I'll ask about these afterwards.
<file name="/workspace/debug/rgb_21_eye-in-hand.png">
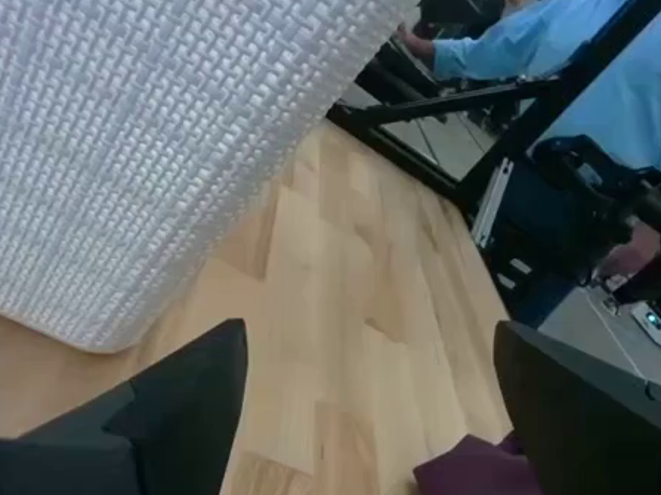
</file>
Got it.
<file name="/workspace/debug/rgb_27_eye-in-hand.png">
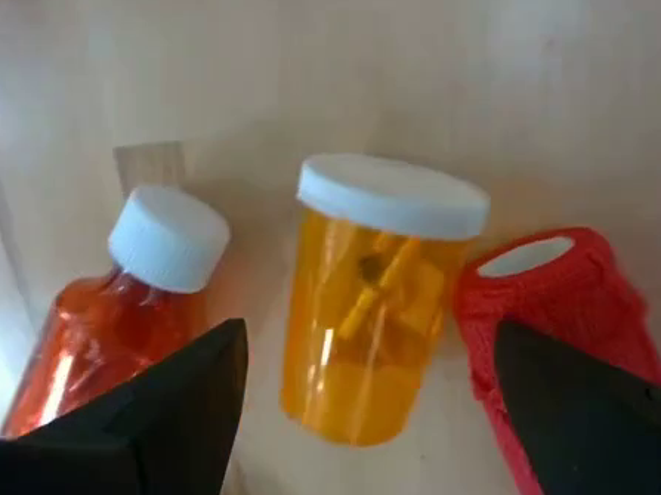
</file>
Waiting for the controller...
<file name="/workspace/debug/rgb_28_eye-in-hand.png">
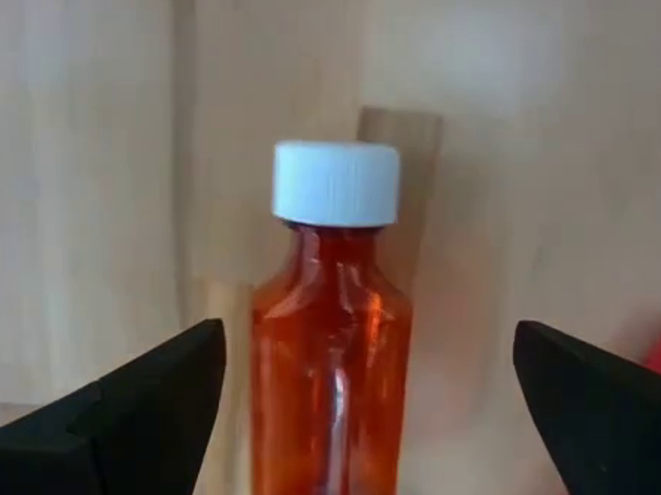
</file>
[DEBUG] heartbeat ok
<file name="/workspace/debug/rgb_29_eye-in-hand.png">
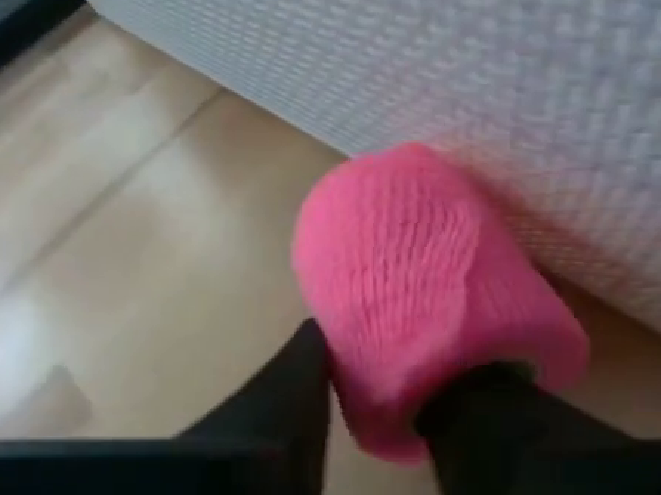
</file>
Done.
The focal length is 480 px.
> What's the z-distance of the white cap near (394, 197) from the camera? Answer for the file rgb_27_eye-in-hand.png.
10.3 cm
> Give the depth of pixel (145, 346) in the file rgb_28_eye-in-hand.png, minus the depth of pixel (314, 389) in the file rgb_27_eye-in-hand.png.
3.4 cm
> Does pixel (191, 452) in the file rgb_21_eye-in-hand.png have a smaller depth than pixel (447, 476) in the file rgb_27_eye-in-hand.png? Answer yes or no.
yes
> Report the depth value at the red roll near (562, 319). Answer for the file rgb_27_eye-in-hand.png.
10.7 cm
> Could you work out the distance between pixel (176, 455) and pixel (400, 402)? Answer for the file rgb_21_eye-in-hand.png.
22.2 cm
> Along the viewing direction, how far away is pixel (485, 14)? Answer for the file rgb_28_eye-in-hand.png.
12.4 cm
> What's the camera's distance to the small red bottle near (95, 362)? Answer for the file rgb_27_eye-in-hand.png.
12.8 cm
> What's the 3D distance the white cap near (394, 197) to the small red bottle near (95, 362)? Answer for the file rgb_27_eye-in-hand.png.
9.1 cm
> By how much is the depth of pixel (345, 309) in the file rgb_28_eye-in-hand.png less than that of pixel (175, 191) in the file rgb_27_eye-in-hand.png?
3.1 cm
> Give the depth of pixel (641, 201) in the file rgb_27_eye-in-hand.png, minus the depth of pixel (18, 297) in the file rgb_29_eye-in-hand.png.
-4.3 cm
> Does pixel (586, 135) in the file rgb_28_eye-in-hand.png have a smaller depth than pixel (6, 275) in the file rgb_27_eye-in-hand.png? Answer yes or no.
yes
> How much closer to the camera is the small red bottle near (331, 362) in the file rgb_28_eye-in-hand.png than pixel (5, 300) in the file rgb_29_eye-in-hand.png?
6.2 cm
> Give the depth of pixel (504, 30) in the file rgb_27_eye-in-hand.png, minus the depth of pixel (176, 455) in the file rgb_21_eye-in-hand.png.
5.6 cm
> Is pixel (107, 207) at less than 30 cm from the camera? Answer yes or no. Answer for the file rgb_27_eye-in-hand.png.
yes
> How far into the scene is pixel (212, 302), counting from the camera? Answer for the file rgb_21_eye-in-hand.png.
23.5 cm
